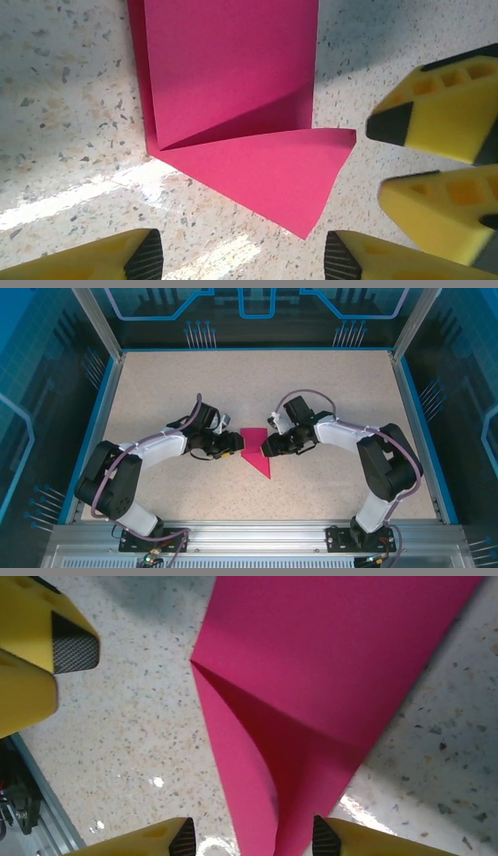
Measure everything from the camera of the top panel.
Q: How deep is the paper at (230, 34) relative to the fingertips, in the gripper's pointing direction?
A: Still 7.6 cm.
